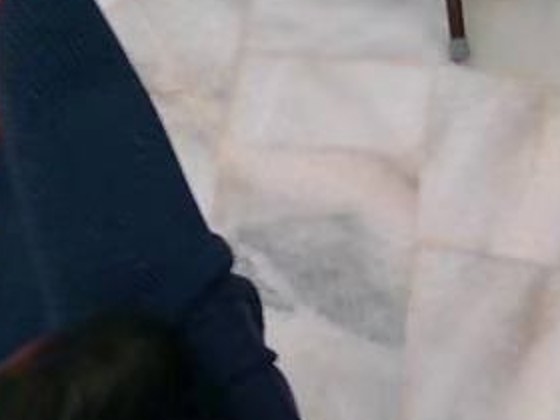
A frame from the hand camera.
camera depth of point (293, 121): 40.1 inches
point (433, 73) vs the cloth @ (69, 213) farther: Point (433, 73)
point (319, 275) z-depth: 36.6 inches
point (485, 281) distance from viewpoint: 36.6 inches
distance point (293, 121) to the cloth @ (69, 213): 36.5 inches
